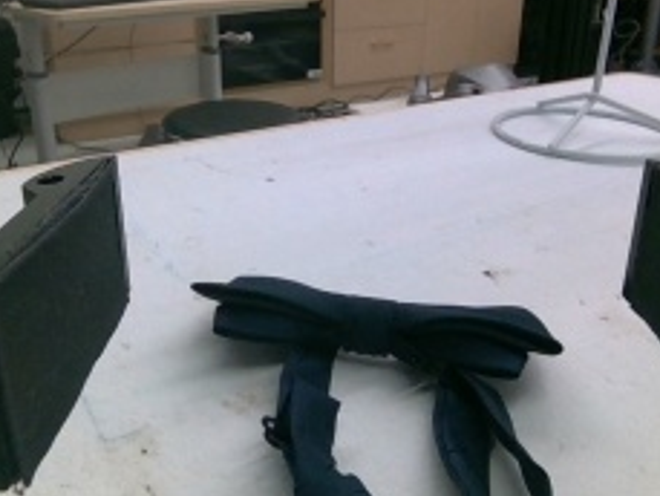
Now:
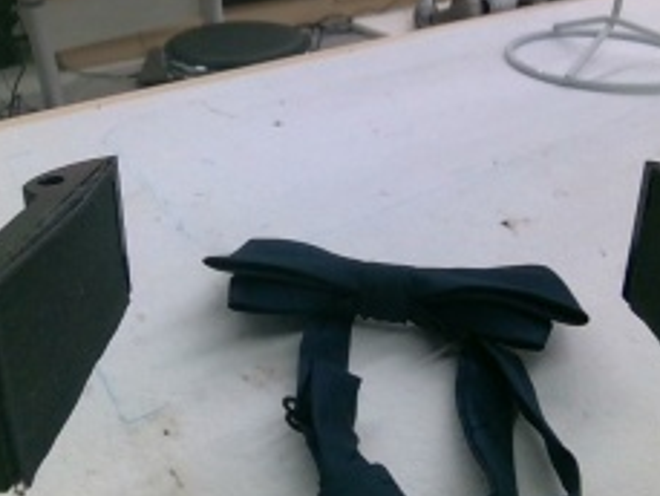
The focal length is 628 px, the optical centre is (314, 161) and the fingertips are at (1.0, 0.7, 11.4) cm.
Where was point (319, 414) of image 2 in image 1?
[297, 430]
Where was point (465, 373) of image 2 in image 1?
[442, 402]
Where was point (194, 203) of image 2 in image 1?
[185, 246]
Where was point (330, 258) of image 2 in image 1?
[314, 292]
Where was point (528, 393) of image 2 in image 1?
[505, 420]
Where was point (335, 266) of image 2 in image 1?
[320, 299]
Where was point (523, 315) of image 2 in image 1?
[500, 346]
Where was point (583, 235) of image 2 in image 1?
[563, 285]
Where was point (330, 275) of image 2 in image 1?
[314, 305]
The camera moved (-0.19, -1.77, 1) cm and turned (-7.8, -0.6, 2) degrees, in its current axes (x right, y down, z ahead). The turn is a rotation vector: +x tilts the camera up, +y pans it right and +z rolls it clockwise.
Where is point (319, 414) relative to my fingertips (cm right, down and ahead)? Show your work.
Match in image 1: (297, 430)
Lens distortion: small
Without the rotation = (297, 430) rotated by (7.8, 0.6, -2) degrees = (312, 334)
Shift in y = 334 - 414 = -80 px
Pixels from centre = 334 - 161 = 173 px
Depth = (focal length · move down - pixels from centre · move ahead) / shift = (628 · (-1.77) - 173 · 1) / (-80) = (-1111.56 - 173) / (-80) = -1284.56 / (-80) = 16.1 cm
Right of the camera = (x - centre x) · depth / focal length = (319 - 314) · 16.1 / 628 = 0.1 cm
Down from the camera = (y - centre y) · depth / focal length = (414 - 161) · 16.1 / 628 = 6.5 cm
From the fingertips = (right, down, depth) - fingertips = (0.1, 6.5, 16.1) - (1.0, 0.7, 11.4) = (-0.9, 5.8, 4.7) cm
If I closed now, would that point be between the fingertips? no
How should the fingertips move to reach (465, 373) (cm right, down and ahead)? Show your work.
Match in image 1: (442, 402)
Lens distortion: small
Without the rotation = (442, 402) rotated by (7.8, 0.6, -2) degrees = (450, 304)
Shift in y = 304 - 373 = -69 px
Pixels from centre = 304 - 161 = 143 px
Depth = (focal length · move down - pixels from centre · move ahead) / shift = (628 · (-1.77) - 143 · 1) / (-69) = (-1111.56 - 143) / (-69) = -1254.56 / (-69) = 18.2 cm
Right of the camera = (x - centre x) · depth / focal length = (465 - 314) · 18.2 / 628 = 4.4 cm
Down from the camera = (y - centre y) · depth / focal length = (373 - 161) · 18.2 / 628 = 6.1 cm
From the fingertips = (right, down, depth) - fingertips = (4.4, 6.1, 18.2) - (1.0, 0.7, 11.4) = (3.4, 5.4, 6.8) cm
If I closed now, would that point be between the fingertips? no
